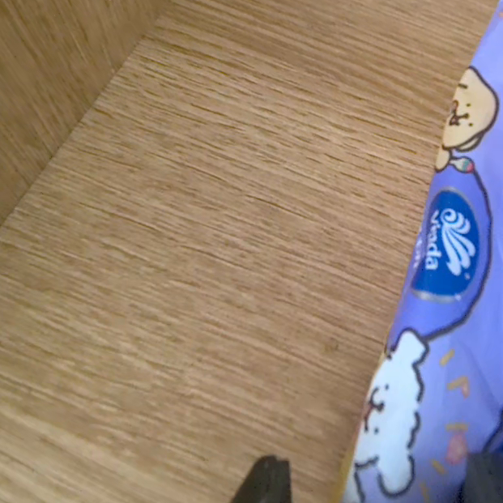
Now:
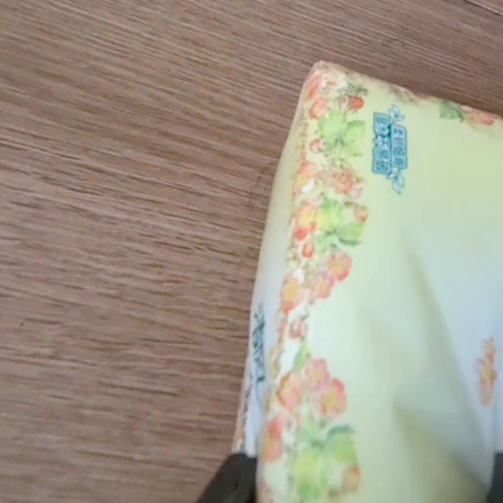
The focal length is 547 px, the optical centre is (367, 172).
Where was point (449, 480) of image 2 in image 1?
moved
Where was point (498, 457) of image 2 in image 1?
moved
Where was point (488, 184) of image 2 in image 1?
out of view
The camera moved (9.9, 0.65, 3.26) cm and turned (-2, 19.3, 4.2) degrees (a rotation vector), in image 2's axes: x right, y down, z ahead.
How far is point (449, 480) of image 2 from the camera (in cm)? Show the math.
In image 1: it moved, so can't triangulate
Depth: about 8.5 cm
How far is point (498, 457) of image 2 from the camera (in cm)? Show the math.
In image 1: it moved, so can't triangulate
Depth: about 9.2 cm
